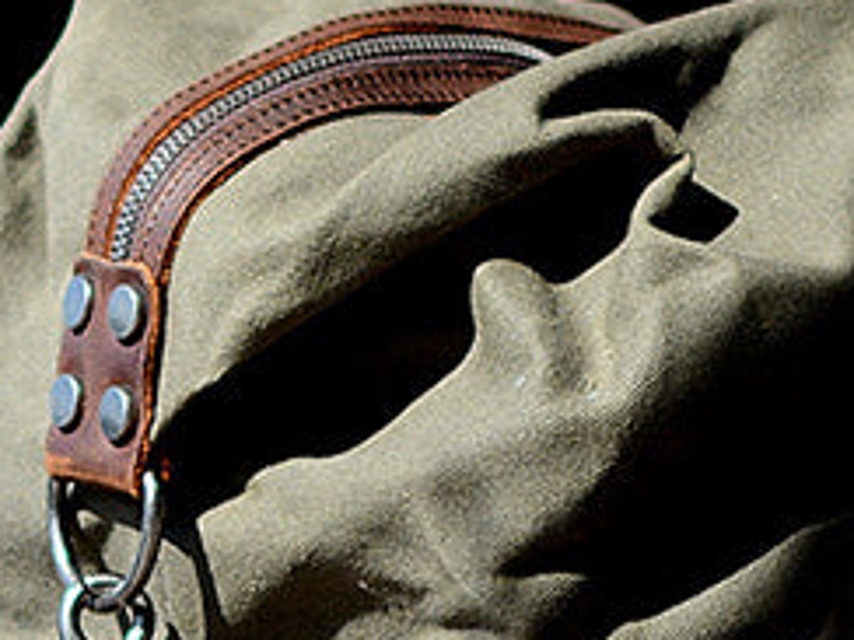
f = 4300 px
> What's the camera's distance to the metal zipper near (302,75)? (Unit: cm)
Estimated at 107.4 centimetres.
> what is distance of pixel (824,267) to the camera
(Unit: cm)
It's 102.8 centimetres away.
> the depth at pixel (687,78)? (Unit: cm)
The depth is 107.4 centimetres.
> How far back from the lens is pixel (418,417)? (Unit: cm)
It's 102.6 centimetres away.
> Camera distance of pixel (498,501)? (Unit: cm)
100.7 centimetres, roughly.
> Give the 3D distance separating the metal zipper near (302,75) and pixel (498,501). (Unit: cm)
Close to 13.5 centimetres.
